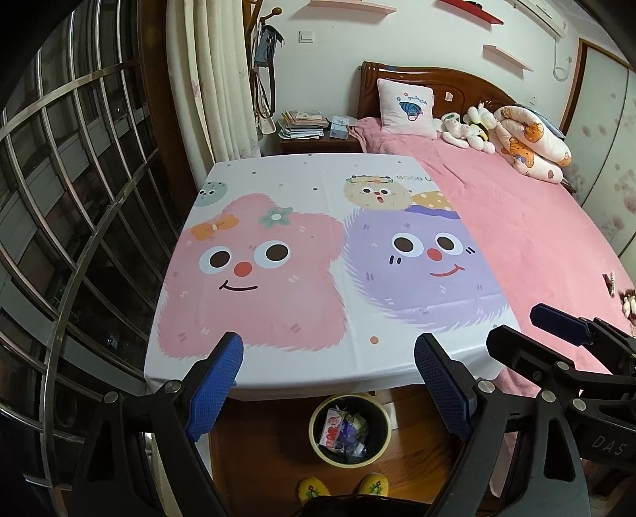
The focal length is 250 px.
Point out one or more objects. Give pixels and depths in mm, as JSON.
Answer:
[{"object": "pink blanket", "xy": [517, 223], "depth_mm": 829}, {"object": "cartoon tablecloth", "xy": [278, 259], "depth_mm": 464}, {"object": "cluttered nightstand", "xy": [314, 131], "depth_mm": 1243}, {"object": "round dark trash bin", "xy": [315, 422], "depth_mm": 649}]

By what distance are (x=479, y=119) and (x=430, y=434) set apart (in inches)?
76.82

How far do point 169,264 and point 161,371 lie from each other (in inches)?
9.25

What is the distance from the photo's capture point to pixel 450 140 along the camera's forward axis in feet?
4.15

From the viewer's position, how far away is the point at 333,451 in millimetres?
669

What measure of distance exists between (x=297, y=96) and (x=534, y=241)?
1.56 m

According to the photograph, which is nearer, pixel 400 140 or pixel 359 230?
pixel 359 230

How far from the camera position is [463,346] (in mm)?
361

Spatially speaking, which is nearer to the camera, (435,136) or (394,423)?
(394,423)

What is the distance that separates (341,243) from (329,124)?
44.40 inches

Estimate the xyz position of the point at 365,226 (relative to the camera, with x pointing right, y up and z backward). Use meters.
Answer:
(0.084, 0.098, -0.527)

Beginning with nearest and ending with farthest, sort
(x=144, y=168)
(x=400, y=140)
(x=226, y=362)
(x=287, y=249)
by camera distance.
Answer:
(x=226, y=362)
(x=287, y=249)
(x=144, y=168)
(x=400, y=140)

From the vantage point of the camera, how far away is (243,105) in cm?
83.0

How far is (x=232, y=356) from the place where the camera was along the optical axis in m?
0.10

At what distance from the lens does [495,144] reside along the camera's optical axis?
135.2cm

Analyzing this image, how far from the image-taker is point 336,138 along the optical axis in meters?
1.25

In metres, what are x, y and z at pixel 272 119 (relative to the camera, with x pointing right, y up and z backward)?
(-0.295, 0.814, -1.114)

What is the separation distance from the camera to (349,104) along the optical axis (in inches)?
54.78
